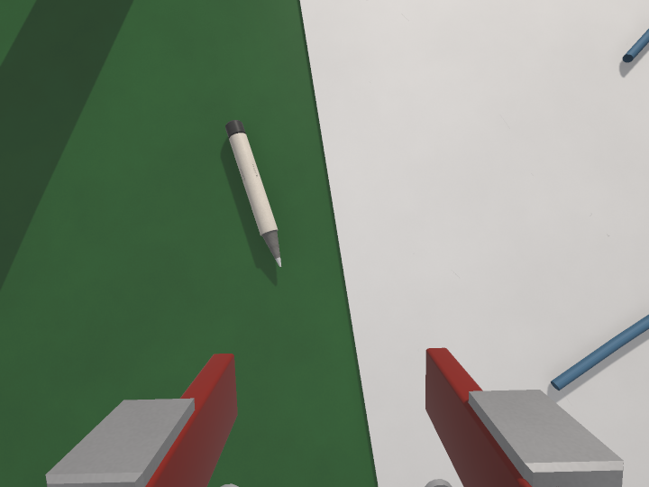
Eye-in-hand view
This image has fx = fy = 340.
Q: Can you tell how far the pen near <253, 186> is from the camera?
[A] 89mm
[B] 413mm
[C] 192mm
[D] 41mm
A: [C] 192mm
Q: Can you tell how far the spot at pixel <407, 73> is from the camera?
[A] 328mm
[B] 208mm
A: [B] 208mm
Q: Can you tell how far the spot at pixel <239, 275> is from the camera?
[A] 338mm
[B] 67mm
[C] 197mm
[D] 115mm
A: [C] 197mm
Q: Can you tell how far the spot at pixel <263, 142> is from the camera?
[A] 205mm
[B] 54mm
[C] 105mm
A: [A] 205mm
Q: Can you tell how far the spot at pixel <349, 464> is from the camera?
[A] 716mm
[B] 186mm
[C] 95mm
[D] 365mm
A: [B] 186mm
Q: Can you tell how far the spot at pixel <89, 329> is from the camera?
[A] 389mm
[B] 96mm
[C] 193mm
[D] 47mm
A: [C] 193mm
